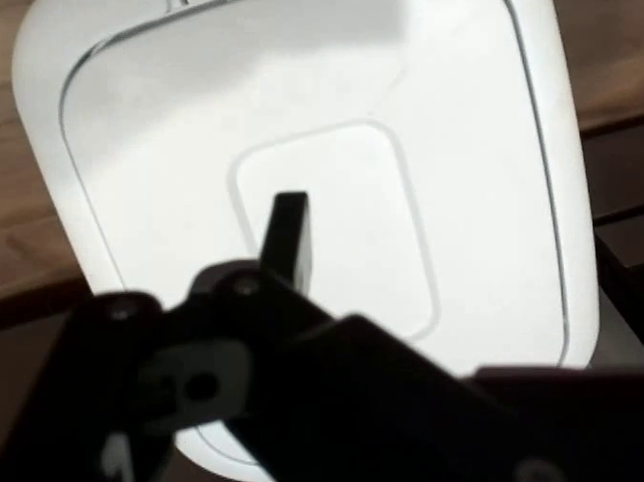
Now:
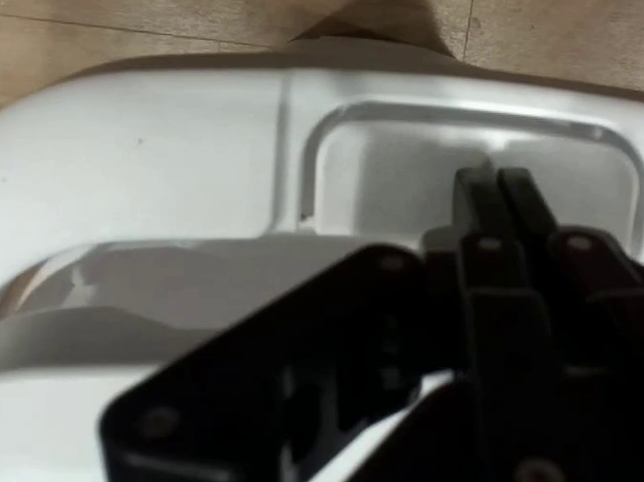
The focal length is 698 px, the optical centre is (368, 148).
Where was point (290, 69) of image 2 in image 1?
out of view
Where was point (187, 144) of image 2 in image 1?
out of view
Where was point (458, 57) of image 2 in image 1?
out of view
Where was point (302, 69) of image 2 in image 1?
out of view
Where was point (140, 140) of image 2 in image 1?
out of view
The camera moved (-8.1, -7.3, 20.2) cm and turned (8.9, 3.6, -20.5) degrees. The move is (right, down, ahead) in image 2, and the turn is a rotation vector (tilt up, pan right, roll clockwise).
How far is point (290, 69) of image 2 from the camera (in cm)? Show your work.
Same point in image 1: out of view, so can't triangulate
Depth by eye ≈ 17.3 cm
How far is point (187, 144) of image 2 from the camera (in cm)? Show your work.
Same point in image 1: out of view, so can't triangulate
Depth by eye ≈ 16.5 cm
